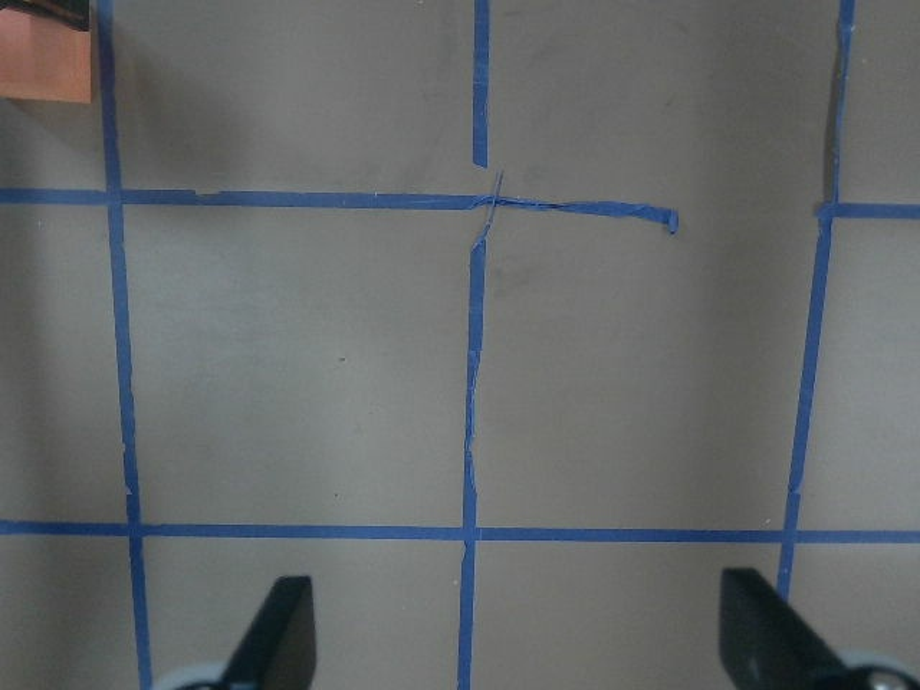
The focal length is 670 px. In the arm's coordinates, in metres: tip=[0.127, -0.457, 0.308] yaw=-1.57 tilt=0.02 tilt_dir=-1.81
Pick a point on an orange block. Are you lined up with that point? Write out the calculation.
Orange block: pixel (46, 58)
Where the gripper would land: (473, 380)
Offset right in the picture ≈ -0.254 m
Offset up in the picture ≈ 0.209 m
Picture right, in the arm's axes = (cos(yaw), sin(yaw)) = (cos(-1.57), sin(-1.57)) = (0.001, -1.000)
Picture up, in the arm's axes = (-sin(yaw), cos(yaw)) = (1.000, 0.001)
Move = offset right × picture right + offset up × picture up = -0.254 × (0.001, -1.000) + 0.209 × (1.000, 0.001) = (0.209, 0.254) m
Goal = tip + move = (0.127, -0.457) + (0.209, 0.254) = (0.336, -0.203) m
Length of the move = √(0.209² + 0.254²) = 0.329 m
Lined up (within 0.02 m)? 0.329 ≥ 0.02, so no
